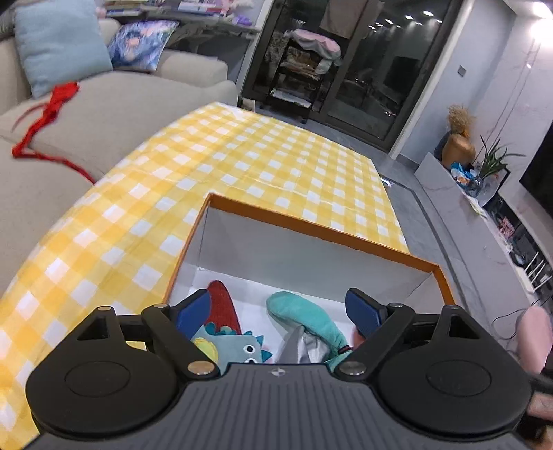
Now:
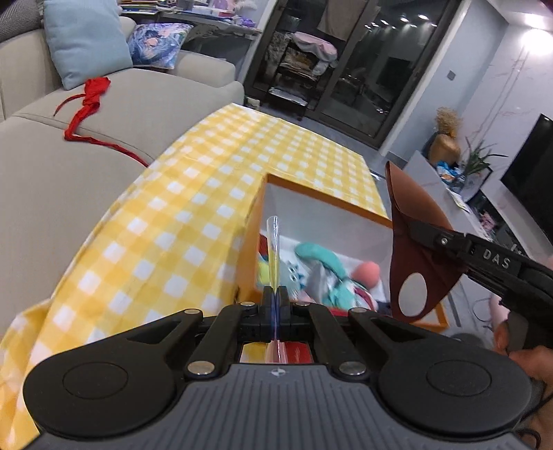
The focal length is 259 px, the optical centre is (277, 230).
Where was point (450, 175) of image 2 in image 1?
[465, 178]
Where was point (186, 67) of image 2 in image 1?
[171, 67]
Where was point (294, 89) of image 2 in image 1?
[298, 91]
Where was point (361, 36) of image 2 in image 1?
[365, 34]
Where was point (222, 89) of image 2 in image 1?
[211, 89]
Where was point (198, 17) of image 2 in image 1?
[185, 15]
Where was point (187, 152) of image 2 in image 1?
[141, 163]
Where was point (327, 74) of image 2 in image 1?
[331, 75]
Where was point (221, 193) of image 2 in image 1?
[171, 218]
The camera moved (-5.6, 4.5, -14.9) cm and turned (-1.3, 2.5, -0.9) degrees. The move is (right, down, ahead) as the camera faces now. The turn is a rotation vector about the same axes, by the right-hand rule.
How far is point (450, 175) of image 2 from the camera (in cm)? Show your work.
In image 1: (465, 178)
Lens distortion: too large to triangulate
Depth by eye ~ 183.0 cm
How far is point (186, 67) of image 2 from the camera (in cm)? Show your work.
In image 1: (171, 67)
Lens distortion: too large to triangulate
Depth by eye ~ 100.6 cm
